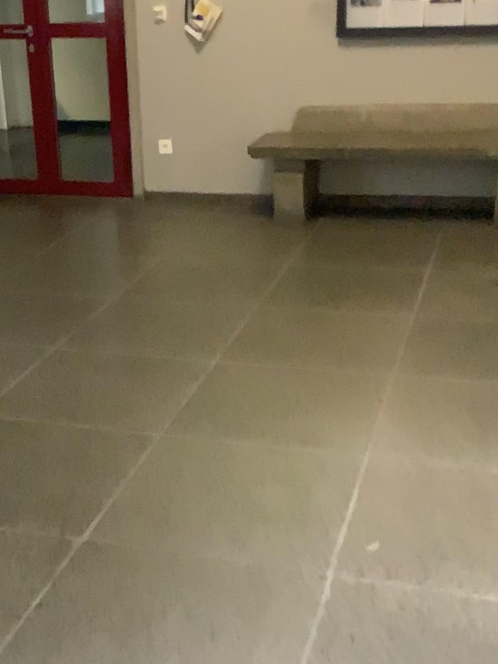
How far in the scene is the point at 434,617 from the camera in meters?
2.48

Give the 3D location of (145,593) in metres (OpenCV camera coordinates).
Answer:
(-0.26, 0.66, 2.57)

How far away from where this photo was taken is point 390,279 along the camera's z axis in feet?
16.2

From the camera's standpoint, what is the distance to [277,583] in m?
2.61

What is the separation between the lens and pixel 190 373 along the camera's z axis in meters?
3.89

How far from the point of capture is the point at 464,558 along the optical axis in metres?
2.71

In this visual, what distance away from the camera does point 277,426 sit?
3457 mm

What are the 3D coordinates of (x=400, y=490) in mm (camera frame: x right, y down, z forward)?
(441, 464, 3061)

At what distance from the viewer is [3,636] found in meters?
2.40

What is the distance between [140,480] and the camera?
3.12 metres

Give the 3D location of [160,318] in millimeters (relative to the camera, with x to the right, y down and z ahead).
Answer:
(-383, -57, 4455)

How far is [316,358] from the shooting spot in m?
4.02
